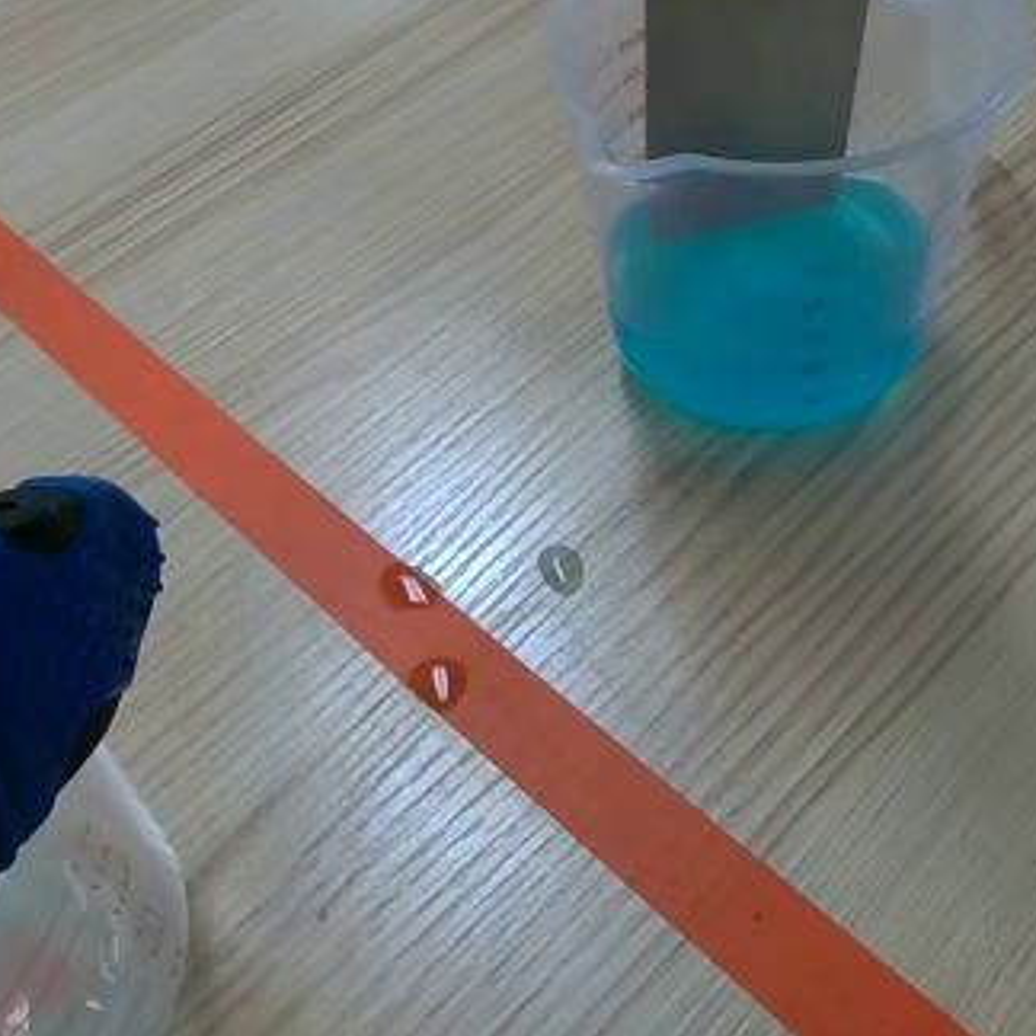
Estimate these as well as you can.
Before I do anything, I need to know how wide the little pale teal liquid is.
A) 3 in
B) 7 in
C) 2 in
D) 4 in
A
